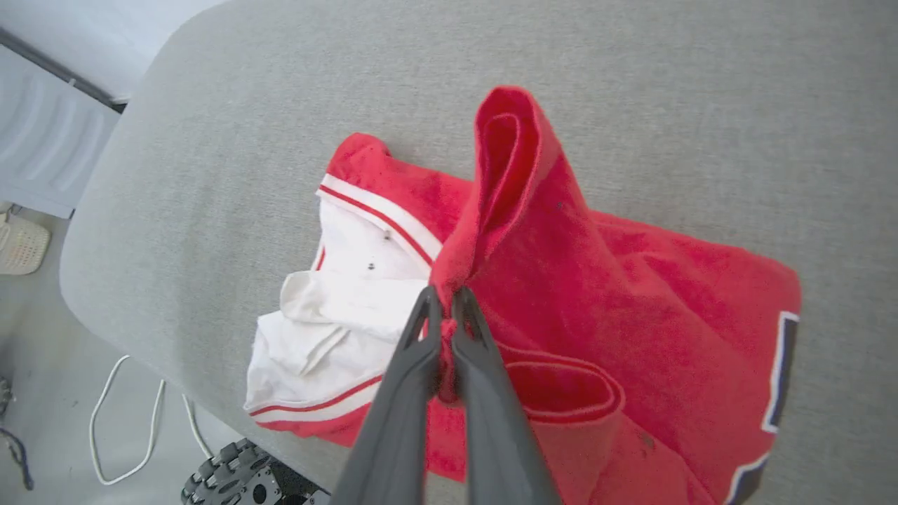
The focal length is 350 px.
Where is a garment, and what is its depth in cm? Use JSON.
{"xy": [631, 280], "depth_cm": 14.6}
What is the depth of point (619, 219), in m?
0.174
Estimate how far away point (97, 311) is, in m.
0.354
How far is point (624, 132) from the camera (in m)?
0.188
